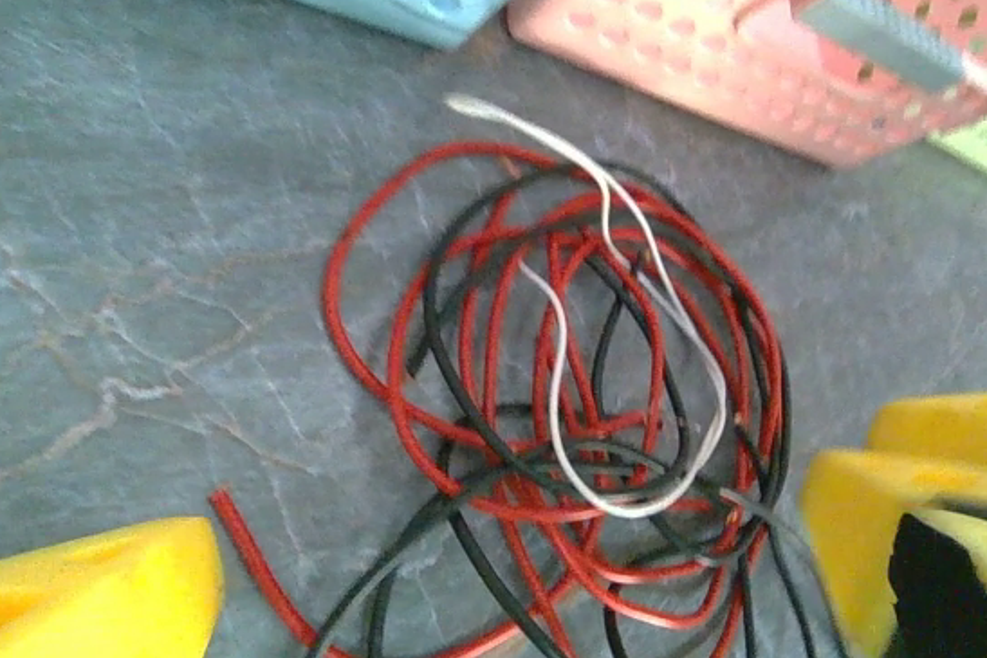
**Question:** A vertical line starts at the photo's centre and slides sideways. To reach a side edge without ever crossing the pink basket at pixel [728, 2], which way should it slide, left or right?
**Answer:** left

**Question:** To drag the pink basket at pixel [728, 2] toward the middle of the image, which side of it do you hold, right or left?
**Answer:** left

